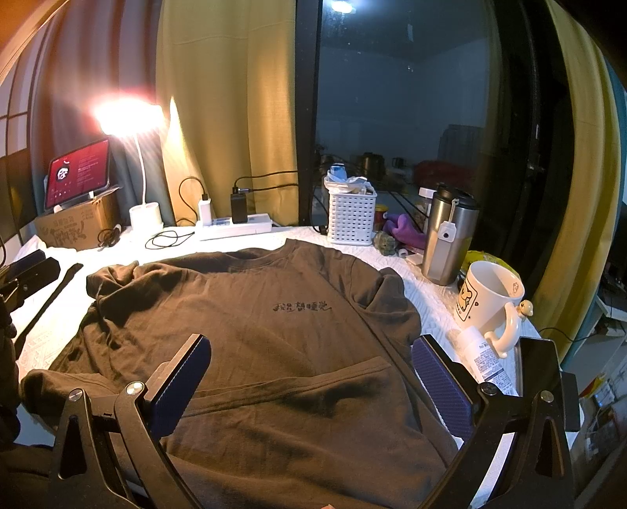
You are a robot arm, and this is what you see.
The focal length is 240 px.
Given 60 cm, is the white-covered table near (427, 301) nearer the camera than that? yes
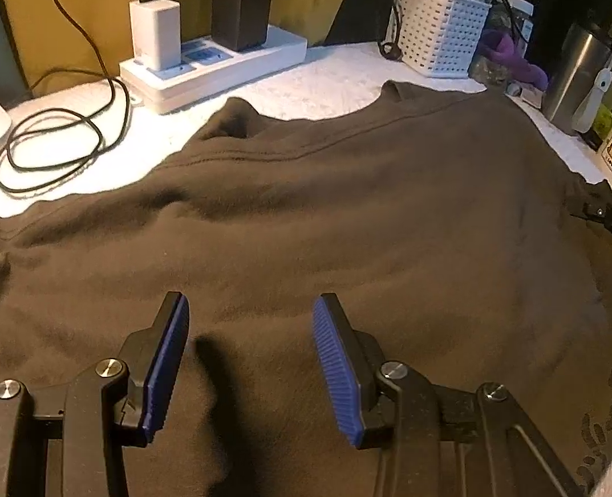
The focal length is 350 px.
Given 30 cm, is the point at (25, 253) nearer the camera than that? yes
